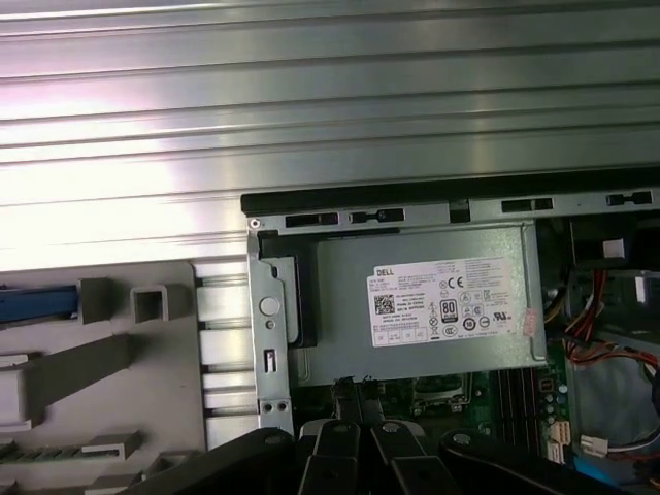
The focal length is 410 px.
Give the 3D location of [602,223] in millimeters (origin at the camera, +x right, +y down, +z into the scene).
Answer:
(149, -16, 220)

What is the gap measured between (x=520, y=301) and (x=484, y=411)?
18.0 centimetres

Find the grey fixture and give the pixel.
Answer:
(125, 360)

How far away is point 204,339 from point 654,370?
15.44 inches

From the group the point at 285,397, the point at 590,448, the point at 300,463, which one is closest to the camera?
the point at 300,463

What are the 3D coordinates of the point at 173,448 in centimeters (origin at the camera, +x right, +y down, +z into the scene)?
(-13.9, 17.5, 36.1)

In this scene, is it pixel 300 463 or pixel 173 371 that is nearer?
pixel 300 463

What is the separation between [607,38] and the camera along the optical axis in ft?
1.26

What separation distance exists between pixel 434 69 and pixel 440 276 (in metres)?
0.25

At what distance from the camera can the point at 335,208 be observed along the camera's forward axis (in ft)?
0.68

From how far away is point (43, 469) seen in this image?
355 millimetres

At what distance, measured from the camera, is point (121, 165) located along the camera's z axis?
1.228 feet

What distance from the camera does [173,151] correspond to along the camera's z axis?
0.38 m

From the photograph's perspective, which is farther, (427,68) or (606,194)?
(427,68)

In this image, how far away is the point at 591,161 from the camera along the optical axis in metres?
0.38

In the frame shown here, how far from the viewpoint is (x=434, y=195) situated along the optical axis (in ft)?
0.68

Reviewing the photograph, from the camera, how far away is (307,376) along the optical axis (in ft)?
0.70

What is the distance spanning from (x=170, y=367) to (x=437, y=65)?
37.1cm
